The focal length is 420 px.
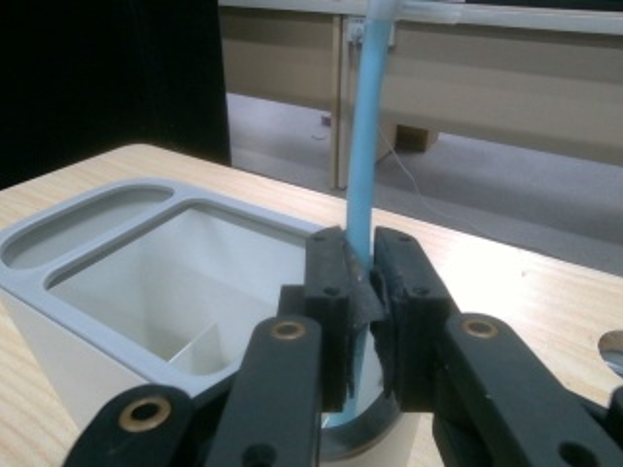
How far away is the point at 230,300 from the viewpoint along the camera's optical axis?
200 mm

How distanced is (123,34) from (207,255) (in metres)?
1.24

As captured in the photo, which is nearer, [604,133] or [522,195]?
[604,133]

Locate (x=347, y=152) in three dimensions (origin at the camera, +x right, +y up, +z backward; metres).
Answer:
(0.140, 0.312, -1.633)

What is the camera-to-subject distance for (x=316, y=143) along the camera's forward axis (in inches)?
85.63

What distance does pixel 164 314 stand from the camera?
20.1 cm

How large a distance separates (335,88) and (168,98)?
56.4 centimetres

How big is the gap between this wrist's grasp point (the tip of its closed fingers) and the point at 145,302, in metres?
0.11

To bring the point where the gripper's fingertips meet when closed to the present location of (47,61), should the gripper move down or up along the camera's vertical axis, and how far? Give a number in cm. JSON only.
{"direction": "up", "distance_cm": 42.5}

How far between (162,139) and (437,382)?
1396 millimetres

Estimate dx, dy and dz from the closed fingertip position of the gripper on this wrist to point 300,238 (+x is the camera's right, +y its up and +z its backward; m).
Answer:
(-0.015, 0.005, -0.042)

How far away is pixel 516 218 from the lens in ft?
5.07

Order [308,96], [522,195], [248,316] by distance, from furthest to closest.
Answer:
[522,195], [308,96], [248,316]

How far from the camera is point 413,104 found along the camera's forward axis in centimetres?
139.0

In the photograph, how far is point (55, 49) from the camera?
1037 mm

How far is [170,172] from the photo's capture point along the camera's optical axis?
0.46m

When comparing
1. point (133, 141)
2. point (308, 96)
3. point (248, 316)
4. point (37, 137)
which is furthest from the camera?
point (308, 96)

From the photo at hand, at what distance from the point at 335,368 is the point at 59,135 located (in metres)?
1.25

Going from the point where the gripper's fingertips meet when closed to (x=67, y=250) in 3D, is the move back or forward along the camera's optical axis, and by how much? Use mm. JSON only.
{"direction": "forward", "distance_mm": 53}

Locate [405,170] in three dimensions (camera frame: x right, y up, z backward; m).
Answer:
(0.422, 0.282, -1.882)

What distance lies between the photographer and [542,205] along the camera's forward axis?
1.63 meters

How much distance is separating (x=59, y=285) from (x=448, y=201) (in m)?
1.65

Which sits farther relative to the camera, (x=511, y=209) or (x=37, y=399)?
(x=511, y=209)

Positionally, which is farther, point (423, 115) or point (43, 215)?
point (423, 115)

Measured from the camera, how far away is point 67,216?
0.541ft

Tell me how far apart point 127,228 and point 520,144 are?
135.3 centimetres

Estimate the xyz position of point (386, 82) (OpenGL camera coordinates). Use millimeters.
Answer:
(251, 504, -1406)
